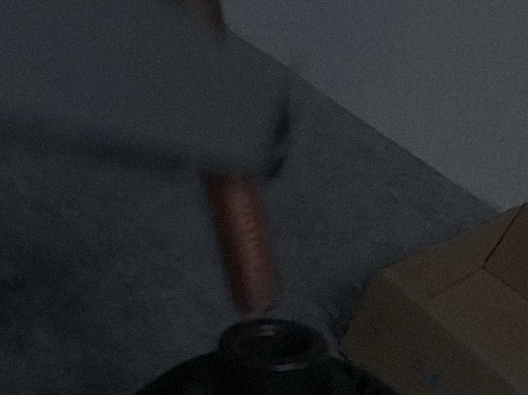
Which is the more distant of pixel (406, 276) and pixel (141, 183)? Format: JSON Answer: {"result": "pixel (141, 183)"}
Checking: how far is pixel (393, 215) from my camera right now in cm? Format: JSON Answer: {"result_cm": 43.3}
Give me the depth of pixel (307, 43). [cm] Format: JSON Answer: {"result_cm": 56.3}
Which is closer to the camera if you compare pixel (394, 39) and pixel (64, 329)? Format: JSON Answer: {"result": "pixel (64, 329)"}
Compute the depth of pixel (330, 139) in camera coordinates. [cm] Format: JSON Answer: {"result_cm": 49.4}
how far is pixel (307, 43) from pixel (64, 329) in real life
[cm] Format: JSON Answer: {"result_cm": 36.0}
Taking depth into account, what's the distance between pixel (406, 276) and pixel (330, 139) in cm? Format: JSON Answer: {"result_cm": 20.2}
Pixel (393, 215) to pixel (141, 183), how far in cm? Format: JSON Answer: {"result_cm": 16.2}
